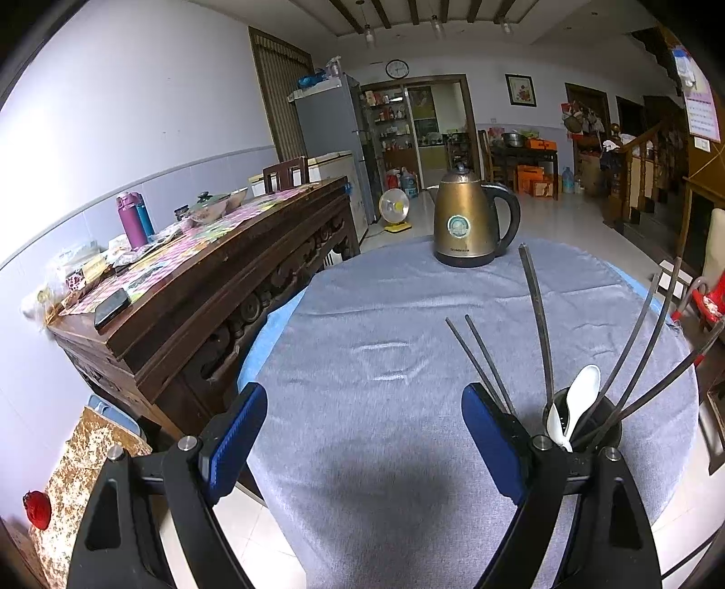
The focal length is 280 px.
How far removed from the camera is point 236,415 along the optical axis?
0.280 feet

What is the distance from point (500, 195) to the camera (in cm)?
52.5

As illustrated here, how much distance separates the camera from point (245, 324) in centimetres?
51.4

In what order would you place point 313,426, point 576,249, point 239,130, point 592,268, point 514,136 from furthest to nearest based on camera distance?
point 514,136 → point 239,130 → point 576,249 → point 592,268 → point 313,426

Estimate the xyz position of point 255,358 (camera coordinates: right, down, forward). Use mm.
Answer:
(-189, 84, 464)

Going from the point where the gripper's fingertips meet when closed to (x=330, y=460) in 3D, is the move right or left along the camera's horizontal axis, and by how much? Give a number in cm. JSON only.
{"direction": "left", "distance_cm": 3.7}

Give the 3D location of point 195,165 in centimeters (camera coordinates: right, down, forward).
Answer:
(-104.6, -91.9, 134.4)

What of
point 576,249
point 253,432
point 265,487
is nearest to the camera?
point 253,432

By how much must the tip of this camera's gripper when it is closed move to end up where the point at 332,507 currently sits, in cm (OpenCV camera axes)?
(-3.0, 17.1, 10.7)

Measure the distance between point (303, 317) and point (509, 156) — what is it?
164.91 inches

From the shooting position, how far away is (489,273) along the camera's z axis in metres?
0.56

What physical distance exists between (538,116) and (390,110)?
2517 mm

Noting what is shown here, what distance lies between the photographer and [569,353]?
33.0 cm

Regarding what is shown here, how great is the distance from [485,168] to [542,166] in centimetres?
99.2

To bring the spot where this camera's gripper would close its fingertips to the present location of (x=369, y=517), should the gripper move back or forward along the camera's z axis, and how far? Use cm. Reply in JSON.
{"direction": "forward", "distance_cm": 9.2}

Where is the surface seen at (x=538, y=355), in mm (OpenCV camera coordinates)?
(260, 66, 347)

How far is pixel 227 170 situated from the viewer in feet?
5.38

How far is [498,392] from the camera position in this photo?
1.041ft

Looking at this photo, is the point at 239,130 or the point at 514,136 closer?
the point at 239,130

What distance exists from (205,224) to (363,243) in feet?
6.49

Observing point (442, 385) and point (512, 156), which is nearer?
point (442, 385)

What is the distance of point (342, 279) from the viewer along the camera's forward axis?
2.171 feet

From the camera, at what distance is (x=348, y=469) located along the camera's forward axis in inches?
10.82

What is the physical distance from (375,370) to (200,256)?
0.33m

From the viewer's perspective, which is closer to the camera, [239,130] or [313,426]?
[313,426]

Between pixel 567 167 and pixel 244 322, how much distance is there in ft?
17.21

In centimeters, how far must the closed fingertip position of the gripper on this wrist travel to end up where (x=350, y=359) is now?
30.0
